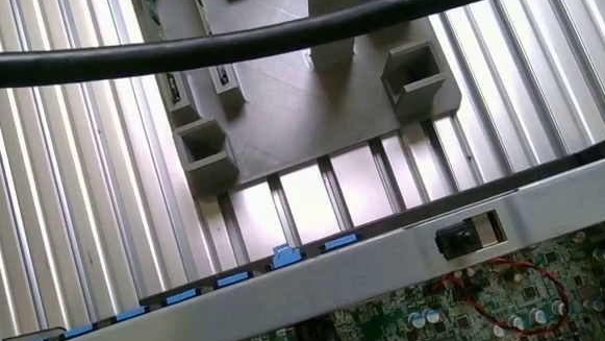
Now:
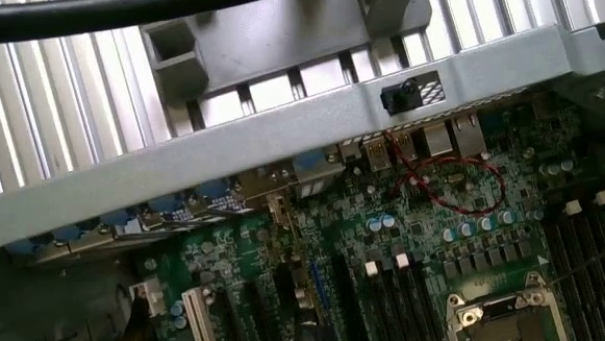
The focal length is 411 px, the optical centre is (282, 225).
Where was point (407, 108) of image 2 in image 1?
[466, 253]
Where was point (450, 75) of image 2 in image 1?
[510, 215]
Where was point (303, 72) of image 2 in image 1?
[333, 160]
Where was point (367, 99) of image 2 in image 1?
[420, 244]
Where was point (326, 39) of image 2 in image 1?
[355, 127]
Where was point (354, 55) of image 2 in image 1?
[385, 142]
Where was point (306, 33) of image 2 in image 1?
[335, 123]
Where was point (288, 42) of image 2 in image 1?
[318, 132]
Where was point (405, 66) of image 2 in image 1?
[437, 150]
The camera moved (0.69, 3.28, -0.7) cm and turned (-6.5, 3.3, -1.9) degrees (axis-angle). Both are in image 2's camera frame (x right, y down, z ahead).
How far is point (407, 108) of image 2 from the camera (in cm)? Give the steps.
Same point in image 1: (466, 253)
Lens distortion: small
Without the rotation = (466, 253) rotated by (6.5, -3.3, 1.9) degrees = (438, 212)
Parallax in y = 212 - 108 = 104 px
Pixels from centre = 212 - 225 = -13 px
Depth = (focal length · move down - pixels from centre · move ahead) / parallax = (411 · 3.28 - (-13) · (-0.7)) / 104 = (1348.08 - 9.1) / 104 = 1338.98 / 104 = 12.9 cm
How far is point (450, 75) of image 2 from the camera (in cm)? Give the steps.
Same point in image 1: (510, 215)
Lens distortion: small
Without the rotation = (510, 215) rotated by (6.5, -3.3, 1.9) degrees = (483, 176)
Parallax in y = 176 - 75 = 101 px
Pixels from centre = 176 - 225 = -49 px
Depth = (focal length · move down - pixels from centre · move ahead) / parallax = (411 · 3.28 - (-49) · (-0.7)) / 101 = (1348.08 - 34.3) / 101 = 1313.78 / 101 = 13.0 cm
